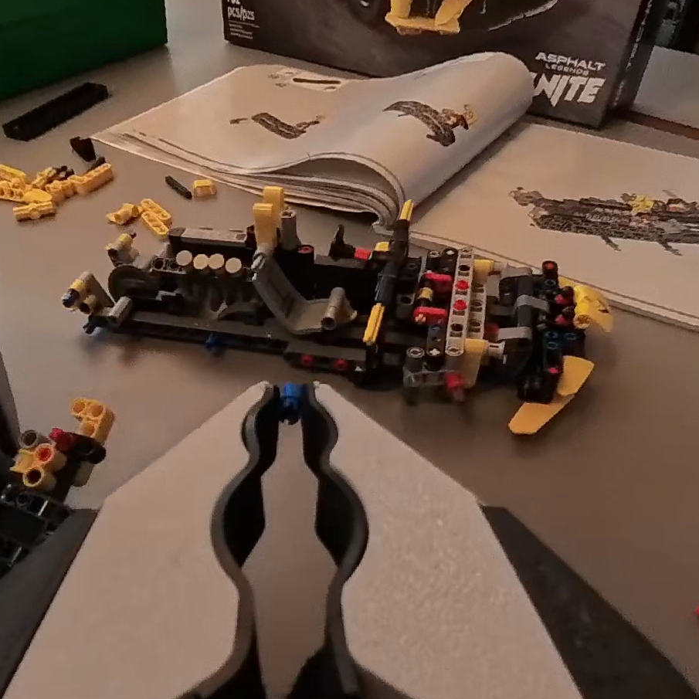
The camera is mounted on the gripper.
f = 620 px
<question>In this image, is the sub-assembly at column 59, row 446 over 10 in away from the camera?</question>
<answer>no</answer>
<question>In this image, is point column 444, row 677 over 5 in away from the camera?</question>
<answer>no</answer>
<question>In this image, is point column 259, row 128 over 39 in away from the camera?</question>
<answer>no</answer>
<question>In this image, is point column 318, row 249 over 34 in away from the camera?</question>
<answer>no</answer>
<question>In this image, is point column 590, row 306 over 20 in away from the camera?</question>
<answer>no</answer>
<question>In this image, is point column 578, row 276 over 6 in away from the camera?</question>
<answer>yes</answer>
